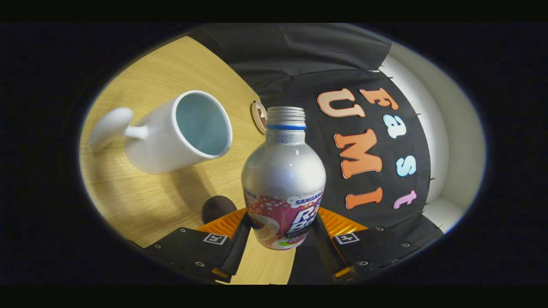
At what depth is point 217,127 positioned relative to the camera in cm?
14.5

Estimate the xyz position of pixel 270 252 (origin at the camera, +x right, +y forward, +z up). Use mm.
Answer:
(-23, 327, -342)

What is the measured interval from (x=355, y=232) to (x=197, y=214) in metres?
0.203

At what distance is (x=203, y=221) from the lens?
16.7 cm

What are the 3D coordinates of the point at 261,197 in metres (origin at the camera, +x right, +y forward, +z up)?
(-0.012, 0.092, -0.033)

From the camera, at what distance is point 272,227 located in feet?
0.335

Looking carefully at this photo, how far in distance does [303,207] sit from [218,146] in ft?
0.365

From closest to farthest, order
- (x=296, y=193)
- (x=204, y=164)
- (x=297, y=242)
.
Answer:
(x=296, y=193) → (x=297, y=242) → (x=204, y=164)

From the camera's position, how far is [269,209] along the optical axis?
0.308ft

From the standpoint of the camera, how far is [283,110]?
0.089 m

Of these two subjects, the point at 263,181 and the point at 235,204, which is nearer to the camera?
the point at 263,181

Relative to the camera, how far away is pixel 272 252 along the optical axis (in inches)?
13.27

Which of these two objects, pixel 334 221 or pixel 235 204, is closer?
pixel 334 221

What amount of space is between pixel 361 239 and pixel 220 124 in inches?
7.14

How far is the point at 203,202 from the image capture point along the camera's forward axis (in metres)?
0.187

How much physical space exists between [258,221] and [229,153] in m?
0.255

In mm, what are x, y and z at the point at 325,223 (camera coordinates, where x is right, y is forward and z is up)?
(41, 101, -67)

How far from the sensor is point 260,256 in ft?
0.871

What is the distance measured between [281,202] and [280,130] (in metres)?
0.056

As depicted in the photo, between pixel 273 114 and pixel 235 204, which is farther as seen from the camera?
pixel 235 204

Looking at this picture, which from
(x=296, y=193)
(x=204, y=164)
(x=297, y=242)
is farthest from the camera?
(x=204, y=164)

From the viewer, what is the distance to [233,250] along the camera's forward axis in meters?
0.067

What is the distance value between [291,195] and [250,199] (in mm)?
33
